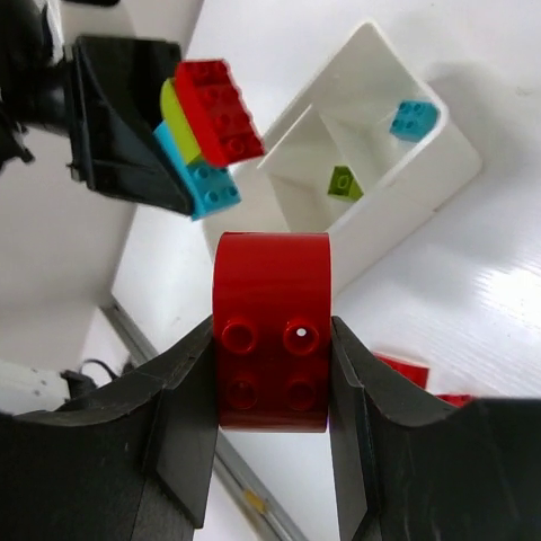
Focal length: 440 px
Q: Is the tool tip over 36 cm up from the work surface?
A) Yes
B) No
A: B) No
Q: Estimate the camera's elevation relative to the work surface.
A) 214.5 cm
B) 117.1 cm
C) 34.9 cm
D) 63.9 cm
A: C) 34.9 cm
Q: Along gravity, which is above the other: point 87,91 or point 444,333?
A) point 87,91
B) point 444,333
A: A) point 87,91
